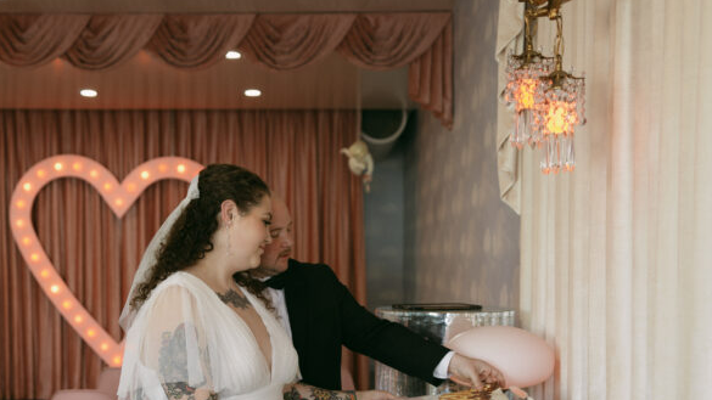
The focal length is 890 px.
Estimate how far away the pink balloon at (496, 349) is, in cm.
250.4
